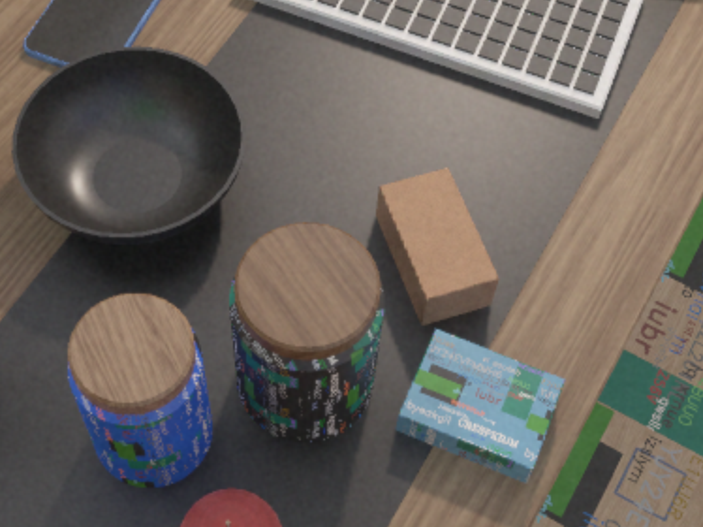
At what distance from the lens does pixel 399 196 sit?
2.703 feet

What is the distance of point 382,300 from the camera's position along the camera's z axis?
69.7 centimetres

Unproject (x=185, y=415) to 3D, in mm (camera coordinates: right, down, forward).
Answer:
(-94, 85, 682)

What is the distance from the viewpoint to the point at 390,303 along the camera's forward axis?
82.8cm

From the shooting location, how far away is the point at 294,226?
697 mm

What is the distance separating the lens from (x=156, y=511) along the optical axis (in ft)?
2.463

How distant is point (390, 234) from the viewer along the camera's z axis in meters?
0.835

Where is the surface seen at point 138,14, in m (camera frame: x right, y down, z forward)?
(-0.165, -0.193, 0.934)

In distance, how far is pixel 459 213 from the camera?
32.25 inches

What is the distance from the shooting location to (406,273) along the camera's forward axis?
0.819 m

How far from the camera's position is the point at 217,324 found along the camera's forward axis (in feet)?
2.672

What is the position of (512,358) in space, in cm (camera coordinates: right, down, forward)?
(10.8, 6.4, 81.3)
